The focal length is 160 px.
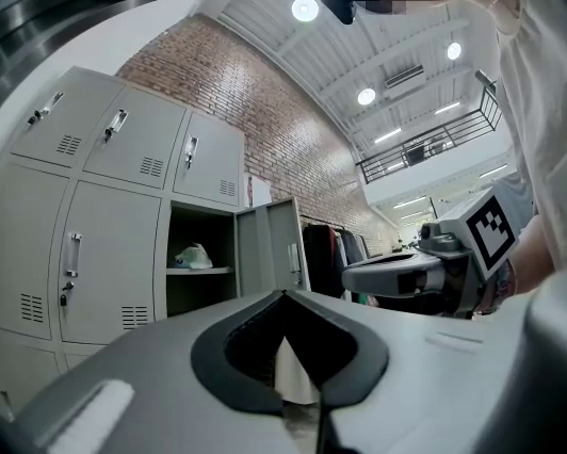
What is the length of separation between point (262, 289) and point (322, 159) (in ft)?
8.875

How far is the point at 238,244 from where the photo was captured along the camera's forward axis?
0.601m

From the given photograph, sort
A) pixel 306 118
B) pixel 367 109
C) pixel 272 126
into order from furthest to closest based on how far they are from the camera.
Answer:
pixel 367 109 > pixel 306 118 > pixel 272 126

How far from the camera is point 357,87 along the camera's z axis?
3.514 meters

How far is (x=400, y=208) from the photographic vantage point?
453.0cm

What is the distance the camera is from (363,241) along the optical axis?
1618 mm

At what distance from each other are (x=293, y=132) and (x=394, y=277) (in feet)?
8.143

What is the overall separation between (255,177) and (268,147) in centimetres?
50.9

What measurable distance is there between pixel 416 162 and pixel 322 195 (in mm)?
3712

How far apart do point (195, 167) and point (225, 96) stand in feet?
4.498

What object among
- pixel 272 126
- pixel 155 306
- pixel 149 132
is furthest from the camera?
pixel 272 126

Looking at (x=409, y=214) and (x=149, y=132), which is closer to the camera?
(x=149, y=132)

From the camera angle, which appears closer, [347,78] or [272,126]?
[272,126]

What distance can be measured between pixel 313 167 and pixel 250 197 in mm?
1447

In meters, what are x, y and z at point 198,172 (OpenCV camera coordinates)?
(-0.320, -0.205, 0.542)

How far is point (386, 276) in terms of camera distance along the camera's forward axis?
137 millimetres

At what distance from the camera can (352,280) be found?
0.526 ft

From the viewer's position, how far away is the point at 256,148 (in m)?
1.457

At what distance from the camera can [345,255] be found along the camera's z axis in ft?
3.964

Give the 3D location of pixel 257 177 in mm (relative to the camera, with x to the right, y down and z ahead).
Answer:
(-231, -438, 1366)

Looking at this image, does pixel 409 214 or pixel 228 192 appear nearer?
pixel 228 192

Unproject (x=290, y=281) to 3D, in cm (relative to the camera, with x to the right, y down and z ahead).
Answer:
(2.2, 17.1, 48.9)

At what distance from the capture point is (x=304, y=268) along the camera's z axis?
478 millimetres
